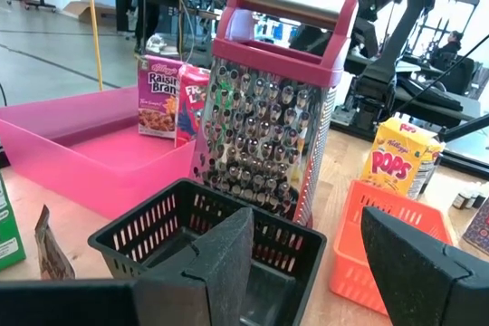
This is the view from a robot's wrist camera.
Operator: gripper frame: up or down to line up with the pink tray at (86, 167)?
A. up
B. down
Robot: B. down
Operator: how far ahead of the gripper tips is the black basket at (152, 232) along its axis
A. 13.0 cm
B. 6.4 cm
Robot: A. 13.0 cm
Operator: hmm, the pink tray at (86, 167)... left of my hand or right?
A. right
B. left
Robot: B. left
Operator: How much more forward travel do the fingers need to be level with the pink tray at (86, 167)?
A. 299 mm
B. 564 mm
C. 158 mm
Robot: C. 158 mm
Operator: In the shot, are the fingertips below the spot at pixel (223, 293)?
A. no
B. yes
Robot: A. no
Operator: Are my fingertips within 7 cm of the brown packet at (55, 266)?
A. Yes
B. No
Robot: B. No
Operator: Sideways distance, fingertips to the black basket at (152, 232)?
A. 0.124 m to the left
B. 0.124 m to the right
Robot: A. 0.124 m to the left
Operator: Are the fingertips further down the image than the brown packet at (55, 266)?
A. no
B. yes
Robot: A. no
